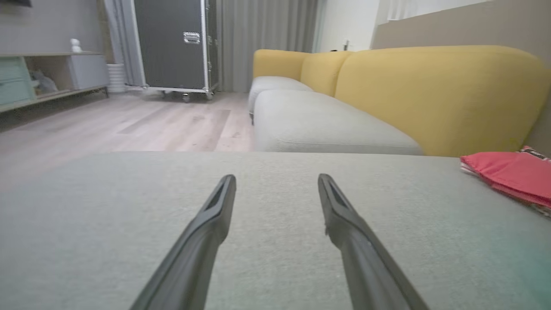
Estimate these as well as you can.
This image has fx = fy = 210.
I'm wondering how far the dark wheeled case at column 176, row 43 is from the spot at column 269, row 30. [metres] Around 1.57 metres
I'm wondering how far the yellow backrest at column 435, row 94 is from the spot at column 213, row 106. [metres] Around 2.12 metres
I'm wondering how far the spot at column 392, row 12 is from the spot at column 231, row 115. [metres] Around 1.59 metres
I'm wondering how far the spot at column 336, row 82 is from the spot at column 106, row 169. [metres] Around 1.63 metres
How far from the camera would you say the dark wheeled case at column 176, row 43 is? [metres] Around 2.16 metres
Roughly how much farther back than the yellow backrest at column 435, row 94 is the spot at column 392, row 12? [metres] Around 0.82 metres
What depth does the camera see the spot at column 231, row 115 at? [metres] Around 2.11 metres
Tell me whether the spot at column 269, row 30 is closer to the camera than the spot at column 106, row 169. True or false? False
